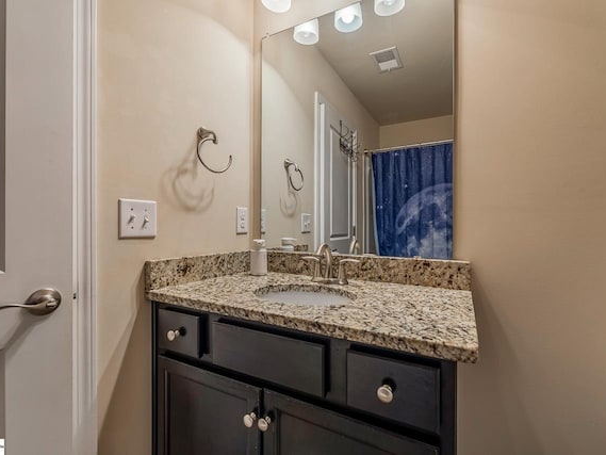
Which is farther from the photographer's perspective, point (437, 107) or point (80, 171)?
point (437, 107)

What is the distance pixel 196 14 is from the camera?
3.91ft

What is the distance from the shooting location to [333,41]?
1347mm

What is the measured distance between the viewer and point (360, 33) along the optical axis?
1280mm

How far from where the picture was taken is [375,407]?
64cm

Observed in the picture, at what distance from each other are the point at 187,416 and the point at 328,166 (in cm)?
107

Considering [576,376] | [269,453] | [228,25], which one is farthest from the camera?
[228,25]

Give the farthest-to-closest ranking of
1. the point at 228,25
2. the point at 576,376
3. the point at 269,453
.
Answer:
1. the point at 228,25
2. the point at 576,376
3. the point at 269,453

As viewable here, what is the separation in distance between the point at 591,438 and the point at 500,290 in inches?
18.7

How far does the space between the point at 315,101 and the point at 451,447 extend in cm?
133

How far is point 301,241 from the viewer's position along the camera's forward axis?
1.43m

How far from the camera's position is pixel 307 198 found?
144cm

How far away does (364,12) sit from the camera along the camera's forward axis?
49.1 inches

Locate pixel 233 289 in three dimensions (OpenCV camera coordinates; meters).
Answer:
(-0.24, 0.21, 1.04)

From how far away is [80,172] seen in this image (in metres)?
0.84

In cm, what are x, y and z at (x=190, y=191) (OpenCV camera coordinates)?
(-44, -14, 117)

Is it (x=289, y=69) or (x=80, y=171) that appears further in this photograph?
(x=289, y=69)

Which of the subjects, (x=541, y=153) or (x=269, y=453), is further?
(x=541, y=153)

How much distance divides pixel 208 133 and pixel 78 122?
18.2 inches

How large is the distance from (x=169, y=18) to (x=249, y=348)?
116 centimetres

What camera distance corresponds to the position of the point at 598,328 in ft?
3.00

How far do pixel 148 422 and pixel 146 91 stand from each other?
1106 millimetres

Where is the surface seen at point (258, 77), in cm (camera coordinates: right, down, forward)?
(-22, -74, 150)
